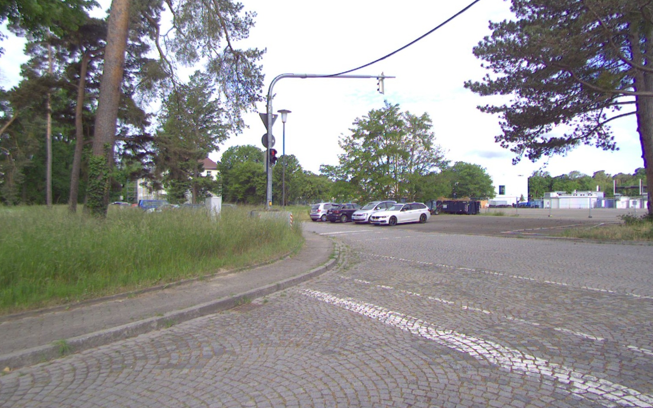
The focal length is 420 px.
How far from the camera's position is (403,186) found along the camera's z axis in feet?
142

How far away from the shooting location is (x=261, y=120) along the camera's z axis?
16.9 m

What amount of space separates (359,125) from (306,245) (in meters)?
26.3

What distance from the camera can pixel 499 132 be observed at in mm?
25465

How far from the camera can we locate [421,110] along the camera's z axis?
43.9m

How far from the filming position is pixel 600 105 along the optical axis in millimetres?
28276

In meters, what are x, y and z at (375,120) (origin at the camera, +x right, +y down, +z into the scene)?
(4.53, -7.56, 39.93)

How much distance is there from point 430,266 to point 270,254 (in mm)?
3913

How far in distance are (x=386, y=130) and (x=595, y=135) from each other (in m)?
16.1

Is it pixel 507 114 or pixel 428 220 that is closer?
pixel 507 114

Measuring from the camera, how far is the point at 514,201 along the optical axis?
49.6 m

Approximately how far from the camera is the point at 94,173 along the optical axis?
1125 centimetres

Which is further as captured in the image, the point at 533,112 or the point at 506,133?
the point at 506,133

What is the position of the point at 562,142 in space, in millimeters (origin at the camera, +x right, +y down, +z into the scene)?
(13143, -3299, 24391)

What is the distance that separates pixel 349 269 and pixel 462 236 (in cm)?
877

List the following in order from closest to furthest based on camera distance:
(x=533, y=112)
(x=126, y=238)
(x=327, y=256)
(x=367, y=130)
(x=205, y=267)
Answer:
1. (x=126, y=238)
2. (x=205, y=267)
3. (x=327, y=256)
4. (x=533, y=112)
5. (x=367, y=130)

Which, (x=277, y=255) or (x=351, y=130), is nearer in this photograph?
(x=277, y=255)

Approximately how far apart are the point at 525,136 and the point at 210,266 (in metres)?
22.5

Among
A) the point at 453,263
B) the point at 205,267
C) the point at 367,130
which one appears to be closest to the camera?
the point at 205,267

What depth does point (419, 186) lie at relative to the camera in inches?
1692

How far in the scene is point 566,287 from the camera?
24.4 ft

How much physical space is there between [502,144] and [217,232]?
69.7 feet

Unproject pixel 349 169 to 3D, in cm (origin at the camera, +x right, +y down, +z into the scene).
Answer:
(208, -304, 3914)
